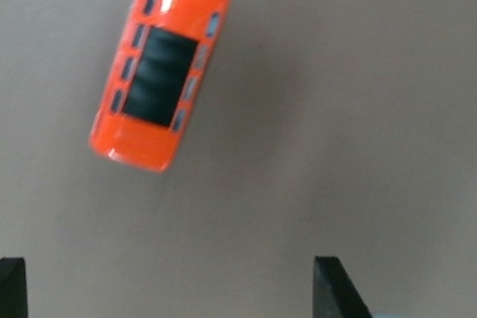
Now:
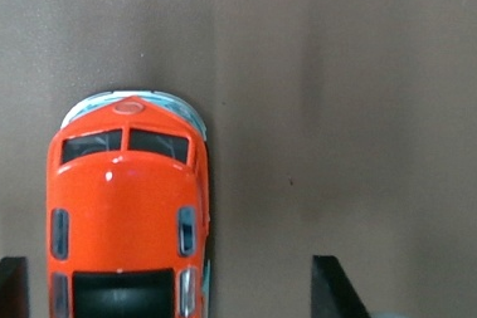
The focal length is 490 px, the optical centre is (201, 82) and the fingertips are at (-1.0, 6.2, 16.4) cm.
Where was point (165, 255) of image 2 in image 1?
[198, 32]
